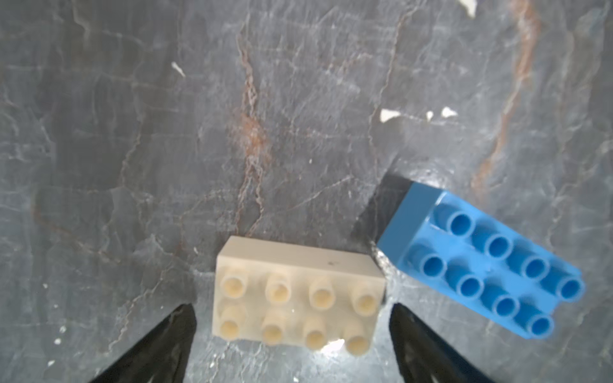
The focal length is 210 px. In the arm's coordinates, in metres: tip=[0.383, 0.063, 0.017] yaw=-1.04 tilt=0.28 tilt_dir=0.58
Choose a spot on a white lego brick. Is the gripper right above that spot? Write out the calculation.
White lego brick: pixel (299, 291)
Where the gripper would land: (296, 314)
Offset right in the image ≈ 0.000 m
Offset up in the image ≈ 0.018 m
Image right, in the arm's axes = (cos(yaw), sin(yaw)) = (cos(-1.04), sin(-1.04)) = (0.506, -0.862)
Image up, in the arm's axes = (-sin(yaw), cos(yaw)) = (0.862, 0.506)
Move = offset right × image right + offset up × image up = 0.000 × (0.506, -0.862) + 0.018 × (0.862, 0.506) = (0.016, 0.009) m
New position = tip + move = (0.383, 0.063) + (0.016, 0.009) = (0.399, 0.072) m
Length of the move = √(0.016² + 0.009²) = 0.018 m
Lined up (within 0.02 m)? 0.018 < 0.02, so yes
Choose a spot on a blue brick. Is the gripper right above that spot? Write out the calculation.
Blue brick: pixel (481, 261)
Where the gripper would land: (296, 314)
Offset right in the image ≈ 0.066 m
Offset up in the image ≈ 0.030 m
Image right, in the arm's axes = (cos(yaw), sin(yaw)) = (cos(-1.04), sin(-1.04)) = (0.506, -0.862)
Image up, in the arm's axes = (-sin(yaw), cos(yaw)) = (0.862, 0.506)
Move = offset right × image right + offset up × image up = 0.066 × (0.506, -0.862) + 0.030 × (0.862, 0.506) = (0.059, -0.042) m
New position = tip + move = (0.383, 0.063) + (0.059, -0.042) = (0.442, 0.021) m
Length of the move = √(0.059² + (-0.042)²) = 0.072 m
Lined up (within 0.02 m)? 0.072 ≥ 0.02, so no
